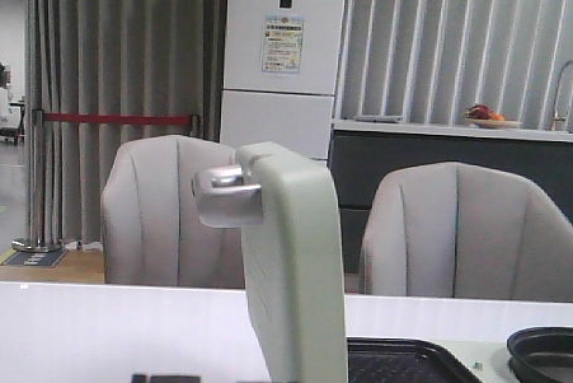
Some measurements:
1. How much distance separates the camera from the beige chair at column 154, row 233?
1745 millimetres
